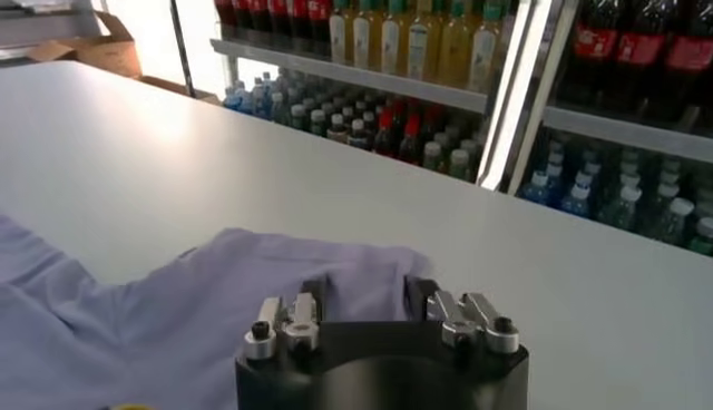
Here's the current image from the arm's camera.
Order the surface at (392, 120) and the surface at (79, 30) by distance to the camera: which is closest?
the surface at (392, 120)
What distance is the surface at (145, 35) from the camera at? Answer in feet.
Approximately 7.5 feet.
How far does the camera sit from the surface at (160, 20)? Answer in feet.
Close to 7.1 feet.
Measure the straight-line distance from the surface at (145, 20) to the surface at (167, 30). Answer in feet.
It's about 0.7 feet.
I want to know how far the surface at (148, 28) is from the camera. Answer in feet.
Roughly 7.4 feet from the viewpoint.
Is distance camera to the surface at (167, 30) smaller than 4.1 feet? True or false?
false
